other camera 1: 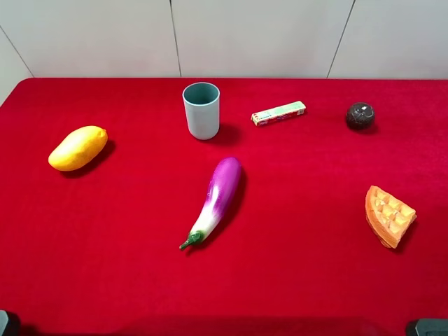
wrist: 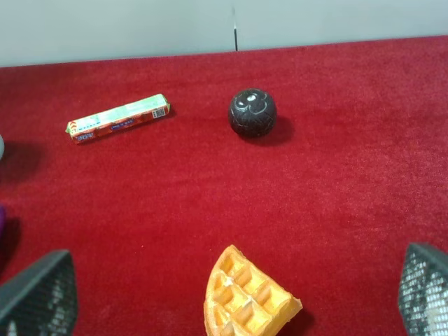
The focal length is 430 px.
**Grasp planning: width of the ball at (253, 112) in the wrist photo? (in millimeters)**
58 millimetres.

